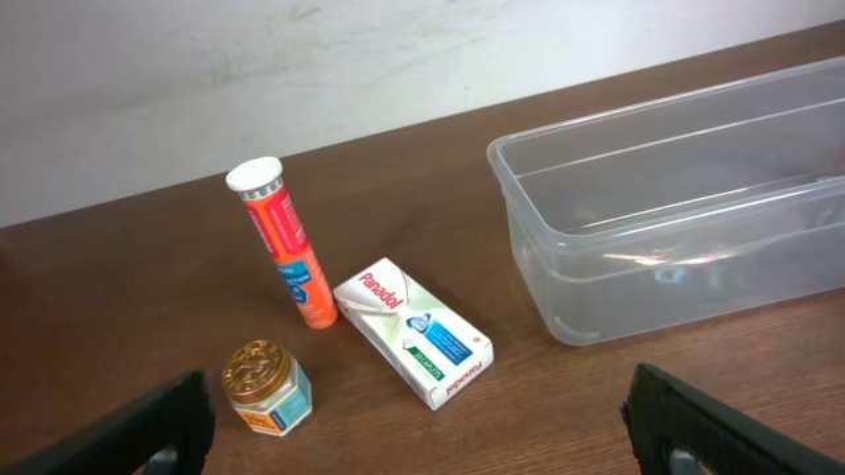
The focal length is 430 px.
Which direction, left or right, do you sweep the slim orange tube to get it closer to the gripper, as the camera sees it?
right
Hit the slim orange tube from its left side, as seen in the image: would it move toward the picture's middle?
yes
